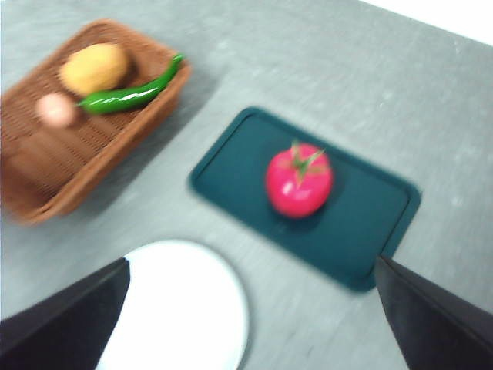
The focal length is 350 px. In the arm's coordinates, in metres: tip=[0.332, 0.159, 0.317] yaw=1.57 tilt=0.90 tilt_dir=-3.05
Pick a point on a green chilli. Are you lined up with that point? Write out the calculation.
Green chilli: at (129, 94)
Spot straight below the gripper: (280, 348)
Error right in the picture ≈ -0.197 m
Error up in the picture ≈ 0.314 m
Picture right, in the arm's axes = (cos(yaw), sin(yaw)) = (cos(1.57), sin(1.57)) = (0.001, 1.000)
Picture up, in the arm's axes = (-sin(yaw), cos(yaw)) = (-1.000, 0.001)
Move = error right × picture right + error up × picture up = -0.197 × (0.001, 1.000) + 0.314 × (-1.000, 0.001) = (-0.314, -0.197) m
Target = tip + move = (0.332, 0.159) + (-0.314, -0.197) = (0.018, -0.038) m
Distance to move = √((-0.314)² + (-0.197)²) = 0.371 m
Lined up (within 0.02 m)? 0.371 ≥ 0.02, so no
